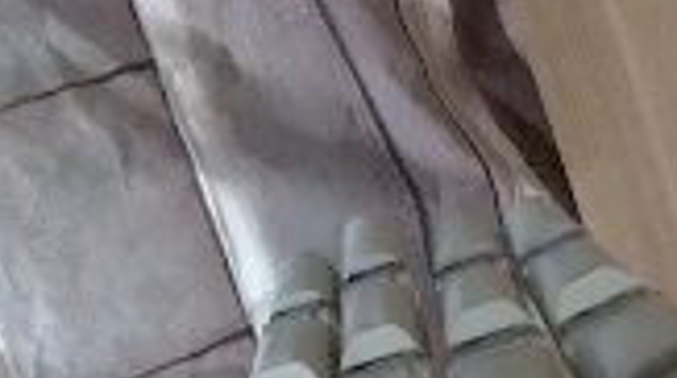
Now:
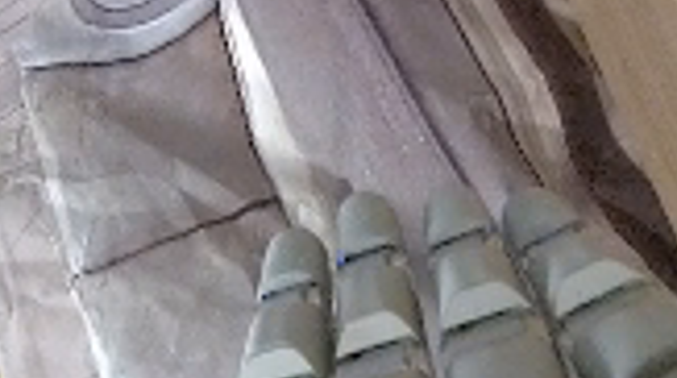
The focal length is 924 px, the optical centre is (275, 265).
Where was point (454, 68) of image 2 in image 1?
out of view
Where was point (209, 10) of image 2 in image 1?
out of view
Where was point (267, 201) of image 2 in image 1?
[142, 64]
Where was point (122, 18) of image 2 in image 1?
out of view
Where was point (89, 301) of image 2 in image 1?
out of view
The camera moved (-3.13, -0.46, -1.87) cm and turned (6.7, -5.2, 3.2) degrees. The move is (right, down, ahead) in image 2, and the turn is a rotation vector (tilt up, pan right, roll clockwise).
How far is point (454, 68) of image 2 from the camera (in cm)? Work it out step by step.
In image 1: out of view, so can't triangulate
Depth by eye: about 61.7 cm
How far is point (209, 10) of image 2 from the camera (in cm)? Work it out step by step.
In image 1: out of view, so can't triangulate
Depth by eye: about 69.3 cm
